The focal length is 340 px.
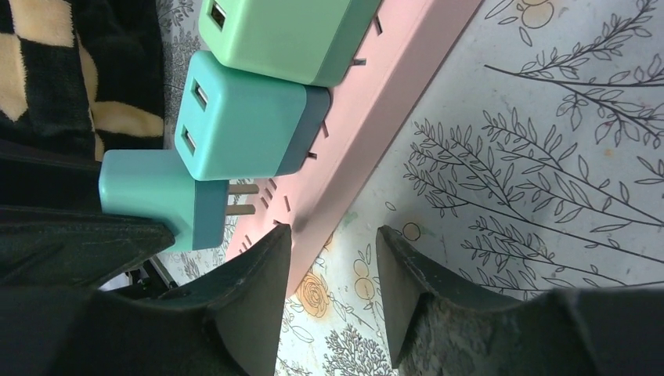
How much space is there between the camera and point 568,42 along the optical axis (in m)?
0.098

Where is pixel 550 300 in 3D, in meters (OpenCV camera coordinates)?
(0.021, 0.011, 0.034)

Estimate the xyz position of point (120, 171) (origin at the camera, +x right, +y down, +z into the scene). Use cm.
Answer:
(-7.7, -0.7, 12.1)

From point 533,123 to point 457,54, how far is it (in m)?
0.037

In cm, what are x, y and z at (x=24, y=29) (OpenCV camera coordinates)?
(-22.1, -11.6, 23.9)

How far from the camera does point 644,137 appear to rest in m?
0.088

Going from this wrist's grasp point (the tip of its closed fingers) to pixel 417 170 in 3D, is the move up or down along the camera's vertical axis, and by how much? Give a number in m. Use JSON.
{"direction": "up", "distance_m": 0.027}

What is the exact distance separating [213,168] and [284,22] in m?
0.053

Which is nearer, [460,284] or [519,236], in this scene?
[460,284]

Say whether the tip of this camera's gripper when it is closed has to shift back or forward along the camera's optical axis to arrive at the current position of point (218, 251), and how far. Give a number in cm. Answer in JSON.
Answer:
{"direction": "forward", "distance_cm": 12.9}

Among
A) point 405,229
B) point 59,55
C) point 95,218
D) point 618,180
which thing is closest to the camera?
point 618,180

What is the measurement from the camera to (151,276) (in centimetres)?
40.6

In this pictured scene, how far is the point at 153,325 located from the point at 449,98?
0.386 ft

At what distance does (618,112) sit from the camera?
9.2 cm

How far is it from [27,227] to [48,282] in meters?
0.027

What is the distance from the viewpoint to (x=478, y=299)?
71 millimetres

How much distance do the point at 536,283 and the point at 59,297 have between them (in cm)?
12.2

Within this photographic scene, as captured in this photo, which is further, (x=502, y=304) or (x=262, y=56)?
(x=262, y=56)

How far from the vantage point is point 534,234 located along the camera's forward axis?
0.358 ft

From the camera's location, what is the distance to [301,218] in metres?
0.151

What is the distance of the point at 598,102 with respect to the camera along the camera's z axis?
3.71 inches

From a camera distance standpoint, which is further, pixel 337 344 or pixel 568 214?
pixel 337 344

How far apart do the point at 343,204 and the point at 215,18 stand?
8.9 cm

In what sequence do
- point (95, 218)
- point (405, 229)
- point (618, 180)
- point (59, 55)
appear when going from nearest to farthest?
point (618, 180) → point (95, 218) → point (405, 229) → point (59, 55)

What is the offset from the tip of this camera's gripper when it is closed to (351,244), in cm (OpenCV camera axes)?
(0.9, 0.8, 2.0)

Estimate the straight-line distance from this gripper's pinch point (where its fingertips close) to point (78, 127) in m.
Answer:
0.247

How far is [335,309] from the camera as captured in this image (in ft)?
0.598
